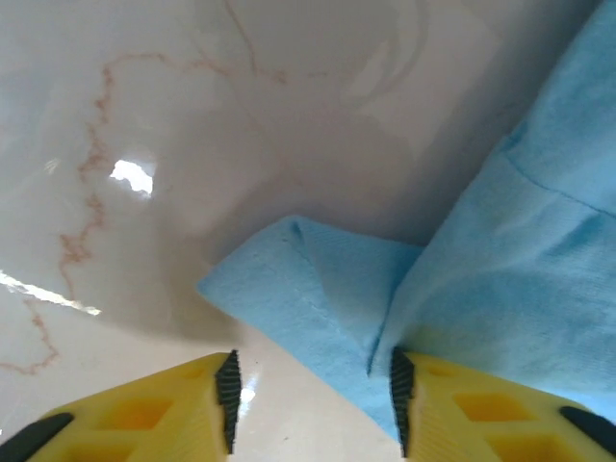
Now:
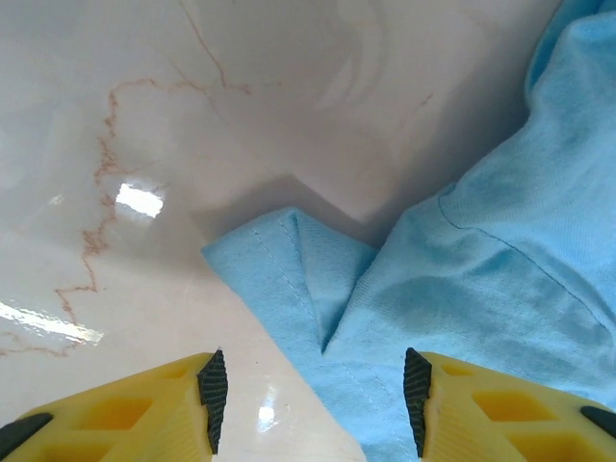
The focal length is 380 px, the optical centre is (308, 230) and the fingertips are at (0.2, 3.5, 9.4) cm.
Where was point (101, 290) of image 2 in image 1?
[81, 305]
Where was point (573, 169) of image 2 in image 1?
out of view
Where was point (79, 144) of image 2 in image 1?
[61, 129]
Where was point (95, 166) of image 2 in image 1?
[81, 158]
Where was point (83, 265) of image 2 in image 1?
[59, 274]
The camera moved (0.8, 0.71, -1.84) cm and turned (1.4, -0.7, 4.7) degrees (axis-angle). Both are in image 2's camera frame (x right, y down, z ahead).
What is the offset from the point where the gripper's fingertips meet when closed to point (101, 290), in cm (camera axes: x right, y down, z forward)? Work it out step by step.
Same point in image 1: (81, 305)
Lens distortion: small
Corrected for the turn = (81, 305) rotated by (-1.4, 0.7, -4.7) degrees = (93, 332)
Parallax in y = 332 − 290 = 42 px
Pixels from centre = 332 − 230 = 102 px
Depth = (focal length × move down − pixels from centre × move ahead) / parallax = (380 × 0.71 − 102 × (-1.84)) / 42 = (269.8 − (-187.68)) / 42 = 457.48 / 42 = 10.9 cm
Right of the camera = (x − centre x) × depth / focal length = (101 − 308) × 10.9 / 380 = -5.9 cm
Down from the camera = (y − centre y) × depth / focal length = (290 − 230) × 10.9 / 380 = 1.7 cm
From the fingertips = (right, down, depth) − fingertips = (-5.9, 1.7, 10.9) − (0.2, 3.5, 9.4) = (-6.1, -1.8, 1.5) cm
Between the fingers? no
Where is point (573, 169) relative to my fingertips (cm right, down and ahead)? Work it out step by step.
Same point in image 1: out of view, so can't triangulate
Estimated depth ≈ 8.6 cm
Right of the camera = (x − centre x) × depth / focal length = (573 − 308) × 8.6 / 380 = 6.0 cm
Down from the camera = (y − centre y) × depth / focal length = (169 − 230) × 8.6 / 380 = -1.4 cm
From the fingertips = (right, down, depth) − fingertips = (6.0, -1.4, 8.6) − (0.2, 3.5, 9.4) = (5.8, -4.9, -0.8) cm
Between the fingers? no
